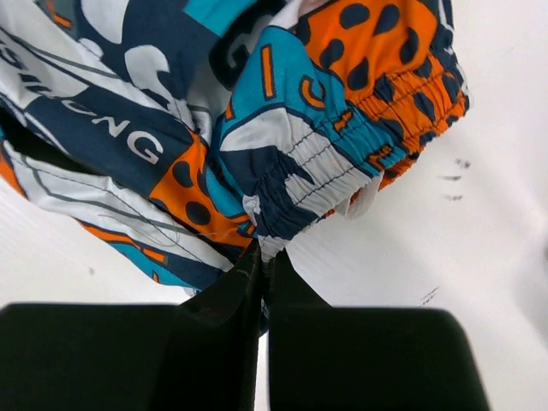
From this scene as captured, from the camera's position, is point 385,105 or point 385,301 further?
point 385,301

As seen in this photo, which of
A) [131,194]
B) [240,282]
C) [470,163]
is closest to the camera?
[240,282]

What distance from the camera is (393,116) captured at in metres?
0.12

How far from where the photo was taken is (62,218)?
0.20 m

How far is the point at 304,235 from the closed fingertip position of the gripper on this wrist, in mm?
72

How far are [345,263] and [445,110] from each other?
13.3 cm

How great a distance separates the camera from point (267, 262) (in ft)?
0.38

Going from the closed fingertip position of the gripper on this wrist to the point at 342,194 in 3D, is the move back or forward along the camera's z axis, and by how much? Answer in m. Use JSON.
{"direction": "back", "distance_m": 0.024}

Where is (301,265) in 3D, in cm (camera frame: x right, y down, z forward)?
(1.3, 4.1, 22.5)

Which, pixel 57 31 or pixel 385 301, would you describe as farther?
pixel 385 301

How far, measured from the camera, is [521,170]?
0.706ft

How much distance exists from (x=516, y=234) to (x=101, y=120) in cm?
26.2

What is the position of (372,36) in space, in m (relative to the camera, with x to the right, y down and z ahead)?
(0.032, -0.059, 0.118)

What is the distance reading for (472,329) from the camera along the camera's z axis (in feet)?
0.84

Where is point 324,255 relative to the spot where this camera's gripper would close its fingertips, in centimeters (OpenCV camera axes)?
(3.4, 1.6, 7.5)

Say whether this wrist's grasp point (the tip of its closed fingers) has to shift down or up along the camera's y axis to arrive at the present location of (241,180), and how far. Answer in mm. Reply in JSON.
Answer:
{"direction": "up", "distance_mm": 28}

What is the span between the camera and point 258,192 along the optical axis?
0.13 m

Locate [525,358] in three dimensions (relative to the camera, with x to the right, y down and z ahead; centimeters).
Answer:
(19.8, 12.6, 27.0)

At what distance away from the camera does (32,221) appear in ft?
0.66

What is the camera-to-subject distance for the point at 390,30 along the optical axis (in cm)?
11.7

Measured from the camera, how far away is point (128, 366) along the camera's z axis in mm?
30

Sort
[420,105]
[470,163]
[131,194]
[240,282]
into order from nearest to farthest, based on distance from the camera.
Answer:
[240,282]
[420,105]
[131,194]
[470,163]

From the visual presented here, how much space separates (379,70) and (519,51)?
131mm

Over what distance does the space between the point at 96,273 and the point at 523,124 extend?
0.937 ft

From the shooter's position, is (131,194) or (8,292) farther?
(8,292)

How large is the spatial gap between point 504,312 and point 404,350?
28.1 centimetres

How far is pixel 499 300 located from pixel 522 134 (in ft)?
0.41
